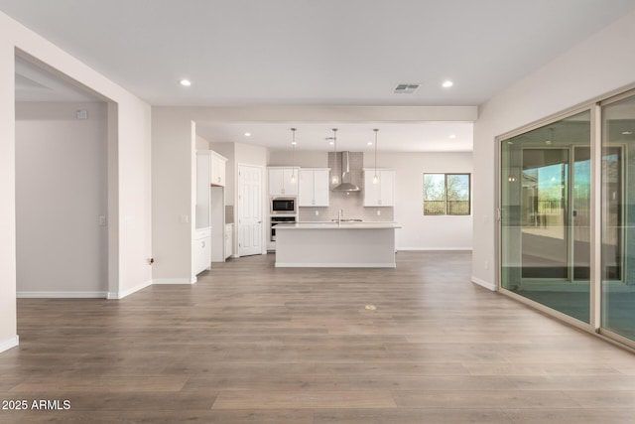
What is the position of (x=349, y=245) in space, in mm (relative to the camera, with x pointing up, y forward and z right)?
(-717, 6730, 686)

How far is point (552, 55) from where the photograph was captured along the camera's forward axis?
344 centimetres

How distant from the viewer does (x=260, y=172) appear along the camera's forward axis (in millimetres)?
8648

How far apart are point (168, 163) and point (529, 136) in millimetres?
5300

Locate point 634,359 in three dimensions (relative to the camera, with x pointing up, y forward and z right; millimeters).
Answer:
(-1190, 2549, 2552)

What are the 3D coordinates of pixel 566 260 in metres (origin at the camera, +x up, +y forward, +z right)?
(-0.54, 3.50, 2.75)

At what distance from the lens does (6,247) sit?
2703mm

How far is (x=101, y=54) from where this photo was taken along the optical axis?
3439 mm

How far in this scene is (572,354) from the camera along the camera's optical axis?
2.65 m

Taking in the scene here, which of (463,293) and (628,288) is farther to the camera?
(463,293)

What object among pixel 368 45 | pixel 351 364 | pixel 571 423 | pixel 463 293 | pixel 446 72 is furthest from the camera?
pixel 463 293

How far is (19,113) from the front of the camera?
4.38 m

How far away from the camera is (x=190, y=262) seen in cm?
522

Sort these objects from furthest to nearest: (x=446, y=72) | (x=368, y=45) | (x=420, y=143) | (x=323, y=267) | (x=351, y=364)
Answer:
(x=420, y=143) > (x=323, y=267) > (x=446, y=72) > (x=368, y=45) > (x=351, y=364)

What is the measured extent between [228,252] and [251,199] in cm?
154

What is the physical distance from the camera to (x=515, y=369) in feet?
7.86

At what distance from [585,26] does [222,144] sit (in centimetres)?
704

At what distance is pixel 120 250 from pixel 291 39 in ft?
11.7

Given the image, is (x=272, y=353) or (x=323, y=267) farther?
(x=323, y=267)

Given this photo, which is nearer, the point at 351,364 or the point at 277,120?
the point at 351,364

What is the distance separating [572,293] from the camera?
3.40 meters

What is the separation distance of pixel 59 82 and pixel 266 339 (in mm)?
3971

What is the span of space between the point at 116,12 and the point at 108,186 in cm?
245
